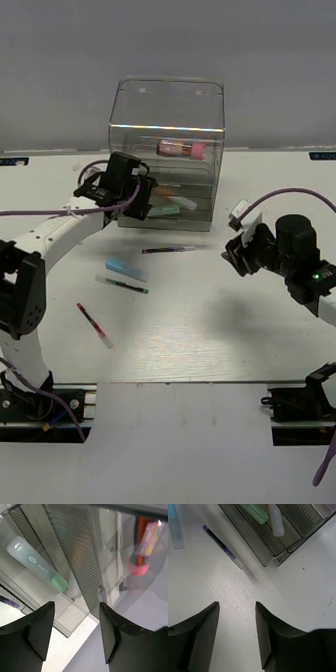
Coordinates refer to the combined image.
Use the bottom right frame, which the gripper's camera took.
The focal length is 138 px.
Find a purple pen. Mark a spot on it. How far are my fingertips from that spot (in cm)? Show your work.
Where the fingertips would meet: at (237, 605), depth ≈ 14.9 cm
Purple pen: at (223, 548), depth ≈ 32.8 cm
Ahead = object depth − fingertip depth = 32.8 − 14.9 = 17.9 cm
Right of the fingertips ≈ -4.0 cm
Down from the fingertips ≈ -11.8 cm
Distance = √(ahead² + right² + down²) = √(17.9² + (-4.0)² + (-11.8)²) = 21.8 cm
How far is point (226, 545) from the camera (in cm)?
33.6
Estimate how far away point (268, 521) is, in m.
0.30
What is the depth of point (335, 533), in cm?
41.0
